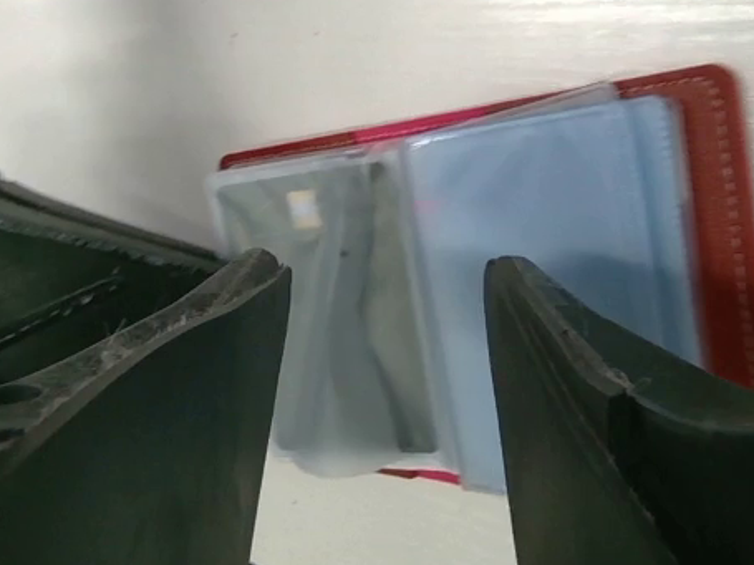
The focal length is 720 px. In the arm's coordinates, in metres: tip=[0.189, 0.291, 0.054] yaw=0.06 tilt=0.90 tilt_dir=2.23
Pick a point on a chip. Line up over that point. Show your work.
Chip: pixel (337, 287)
Going straight down, the gripper lands at: (478, 234)
Error right in the image ≈ -0.044 m
Error up in the image ≈ -0.021 m
Image right, in the arm's axes = (cos(yaw), sin(yaw)) = (cos(0.06), sin(0.06)) = (0.998, 0.060)
Image up, in the arm's axes = (-sin(yaw), cos(yaw)) = (-0.060, 0.998)
Move = error right * image right + error up * image up = -0.044 * (0.998, 0.060) + (-0.021) * (-0.060, 0.998) = (-0.043, -0.024) m
Target = tip + move = (0.189, 0.291) + (-0.043, -0.024) = (0.146, 0.267) m
Length of the move = sqrt((-0.043)^2 + (-0.024)^2) = 0.049 m
Lined up already (within 0.02 m)? 0.049 >= 0.02, so no
